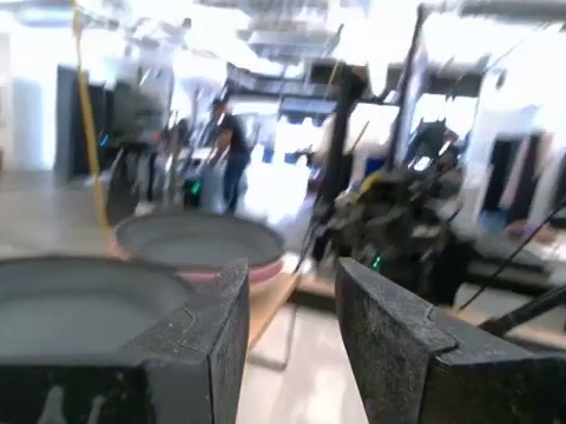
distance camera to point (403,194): 62.1 cm
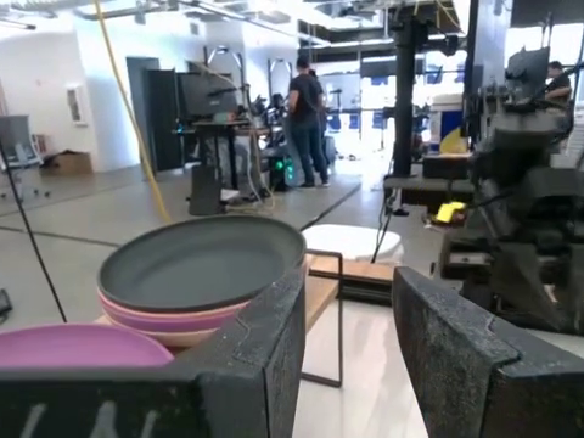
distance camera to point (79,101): 554.3 cm
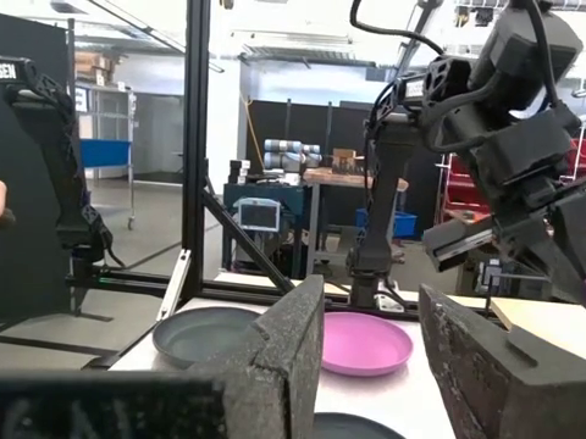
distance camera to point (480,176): 31.5 cm
